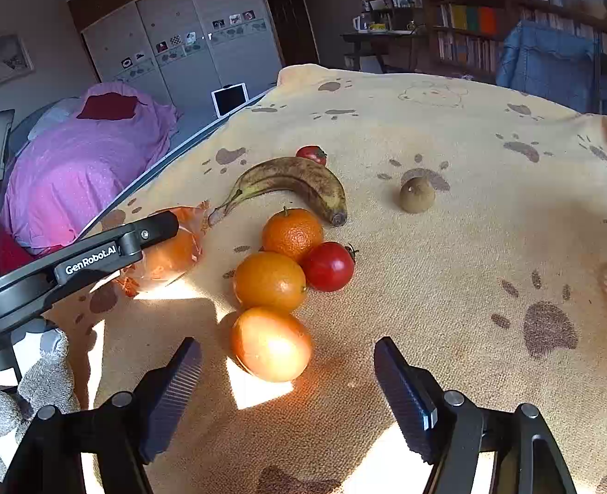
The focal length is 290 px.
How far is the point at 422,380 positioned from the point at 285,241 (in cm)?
11.8

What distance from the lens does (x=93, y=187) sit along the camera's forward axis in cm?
95.2

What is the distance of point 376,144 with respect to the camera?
0.926ft

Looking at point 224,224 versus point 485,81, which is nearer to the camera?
point 224,224

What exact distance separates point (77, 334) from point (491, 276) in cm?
32.7

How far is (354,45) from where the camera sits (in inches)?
98.02

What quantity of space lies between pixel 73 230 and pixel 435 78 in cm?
142.2

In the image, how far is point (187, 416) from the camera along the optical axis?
0.129m

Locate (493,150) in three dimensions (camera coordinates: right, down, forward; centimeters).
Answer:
(20.2, -10.6, 24.2)

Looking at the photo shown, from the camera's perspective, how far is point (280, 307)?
0.497 feet

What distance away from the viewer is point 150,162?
1.333 m

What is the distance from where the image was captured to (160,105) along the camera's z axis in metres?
1.927

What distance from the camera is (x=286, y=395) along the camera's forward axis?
13.2 centimetres

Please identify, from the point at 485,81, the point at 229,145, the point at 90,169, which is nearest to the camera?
the point at 229,145

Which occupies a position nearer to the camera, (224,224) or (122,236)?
(122,236)

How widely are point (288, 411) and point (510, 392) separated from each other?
11.8 centimetres

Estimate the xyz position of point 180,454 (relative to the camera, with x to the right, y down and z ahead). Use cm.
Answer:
(-6.5, 11.0, 11.3)

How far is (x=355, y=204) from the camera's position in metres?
0.227

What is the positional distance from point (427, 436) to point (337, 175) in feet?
0.763

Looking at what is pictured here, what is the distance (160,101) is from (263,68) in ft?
4.632

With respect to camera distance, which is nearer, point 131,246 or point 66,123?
point 131,246

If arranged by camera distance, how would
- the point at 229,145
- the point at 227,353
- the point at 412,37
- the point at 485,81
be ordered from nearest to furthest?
the point at 227,353, the point at 229,145, the point at 485,81, the point at 412,37

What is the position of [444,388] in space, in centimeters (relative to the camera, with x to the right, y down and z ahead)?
(7.2, 6.9, 11.9)
